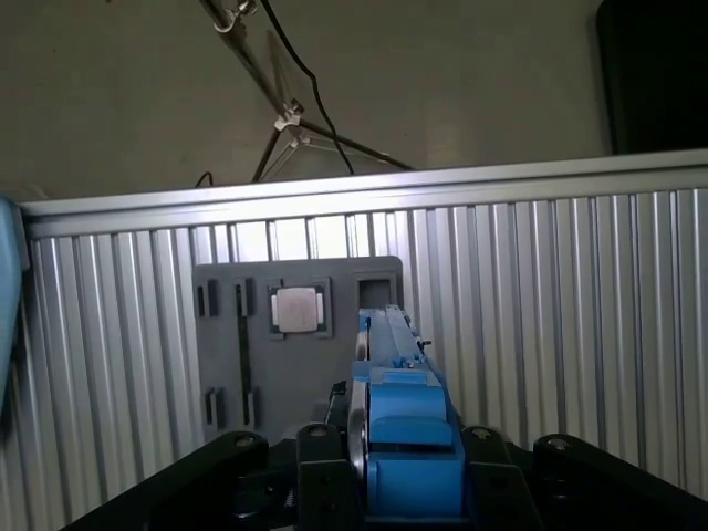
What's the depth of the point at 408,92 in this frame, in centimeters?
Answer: 119.6 centimeters.
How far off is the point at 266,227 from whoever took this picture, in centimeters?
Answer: 43.1 centimeters.
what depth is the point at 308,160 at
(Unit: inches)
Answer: 45.7 inches.
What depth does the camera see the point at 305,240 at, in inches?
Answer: 16.9 inches.
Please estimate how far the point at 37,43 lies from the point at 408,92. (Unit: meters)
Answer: 1.067 meters.
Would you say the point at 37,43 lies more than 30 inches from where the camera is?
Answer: Yes.
